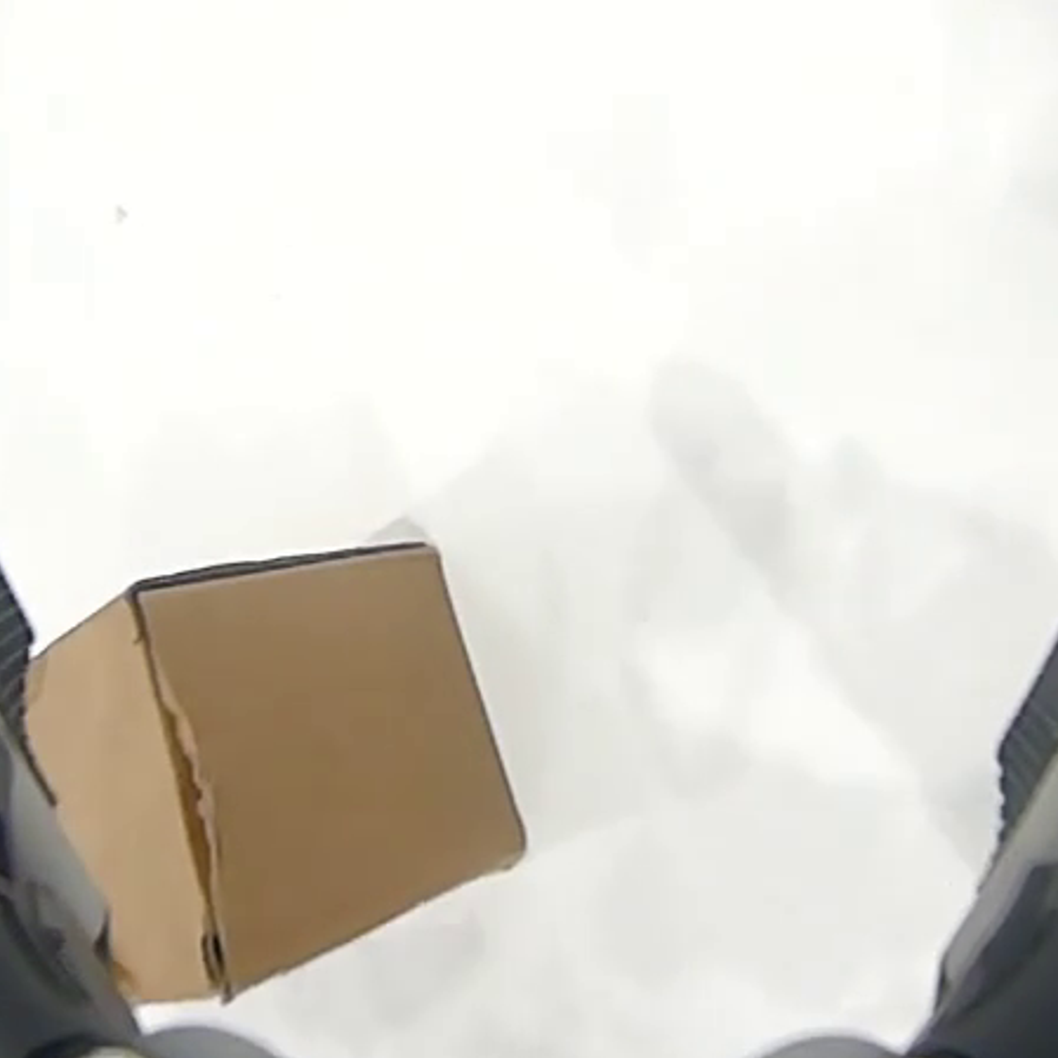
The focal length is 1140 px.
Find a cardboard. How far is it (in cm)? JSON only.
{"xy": [267, 757], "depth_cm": 23.7}
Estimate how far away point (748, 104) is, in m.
0.219
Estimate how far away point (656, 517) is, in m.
0.239
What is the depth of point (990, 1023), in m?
0.062
